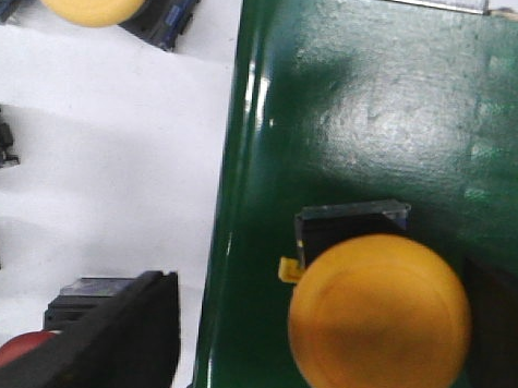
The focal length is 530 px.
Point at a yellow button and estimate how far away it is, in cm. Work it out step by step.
Position in the image: (378, 317)
Opposite edges: (289, 325), (470, 325)
Apparent size = 470 − 289 = 181 px
Actual size ≈ 3.9 cm
Depth = focal length × actual size / apparent size = 530 × 3.9 / 181 = 11.4 cm
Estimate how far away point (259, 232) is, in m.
0.183
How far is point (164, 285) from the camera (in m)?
0.110
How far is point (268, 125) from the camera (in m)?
0.179
